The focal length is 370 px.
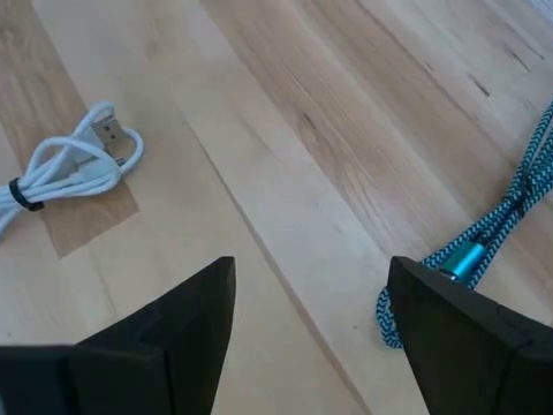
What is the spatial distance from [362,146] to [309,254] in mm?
61

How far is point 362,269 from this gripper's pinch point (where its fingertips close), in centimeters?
6.9

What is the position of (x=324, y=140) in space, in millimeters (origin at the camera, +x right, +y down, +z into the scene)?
(24, -35, 192)

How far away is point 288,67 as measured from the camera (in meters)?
0.207

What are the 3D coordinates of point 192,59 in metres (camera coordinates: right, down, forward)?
(-0.048, -0.085, 0.214)

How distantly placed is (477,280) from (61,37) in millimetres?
265

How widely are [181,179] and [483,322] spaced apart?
0.157 meters

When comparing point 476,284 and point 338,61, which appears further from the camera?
point 338,61

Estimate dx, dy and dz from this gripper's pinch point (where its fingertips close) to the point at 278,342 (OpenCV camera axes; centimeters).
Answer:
(-1.0, 4.1, 5.6)

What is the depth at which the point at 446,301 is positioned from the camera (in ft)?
0.248

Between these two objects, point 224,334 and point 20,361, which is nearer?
point 20,361

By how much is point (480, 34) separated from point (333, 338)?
0.180m

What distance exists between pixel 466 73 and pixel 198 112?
0.473 feet

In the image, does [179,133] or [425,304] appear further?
[179,133]

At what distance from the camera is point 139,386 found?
49 mm

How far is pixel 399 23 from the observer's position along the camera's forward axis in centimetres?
21.0

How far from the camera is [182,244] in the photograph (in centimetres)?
18.2

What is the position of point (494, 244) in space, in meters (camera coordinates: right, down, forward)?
(0.093, 0.016, 0.157)

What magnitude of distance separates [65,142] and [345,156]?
136 millimetres

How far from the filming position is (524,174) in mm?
165

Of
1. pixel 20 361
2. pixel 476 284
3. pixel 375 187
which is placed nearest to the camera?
pixel 20 361

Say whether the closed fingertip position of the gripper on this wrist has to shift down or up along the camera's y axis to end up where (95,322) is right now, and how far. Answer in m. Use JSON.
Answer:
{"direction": "down", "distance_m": 0.035}

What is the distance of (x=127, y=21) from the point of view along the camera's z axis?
0.227 meters

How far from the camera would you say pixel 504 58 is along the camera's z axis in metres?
0.197

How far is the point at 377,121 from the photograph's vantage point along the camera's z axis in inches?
7.58

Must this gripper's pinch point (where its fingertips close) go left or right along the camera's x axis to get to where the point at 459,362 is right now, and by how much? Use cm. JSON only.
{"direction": "right", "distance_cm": 2.4}

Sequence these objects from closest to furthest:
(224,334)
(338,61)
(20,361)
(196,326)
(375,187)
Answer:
(20,361), (196,326), (224,334), (375,187), (338,61)
